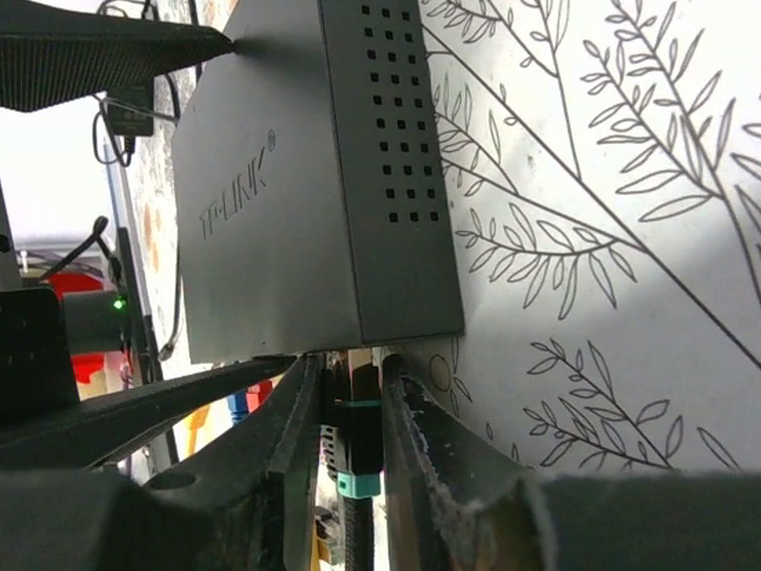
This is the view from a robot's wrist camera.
distance from fingertips to the black plug seen at x=358, y=430 ... 0.8 in
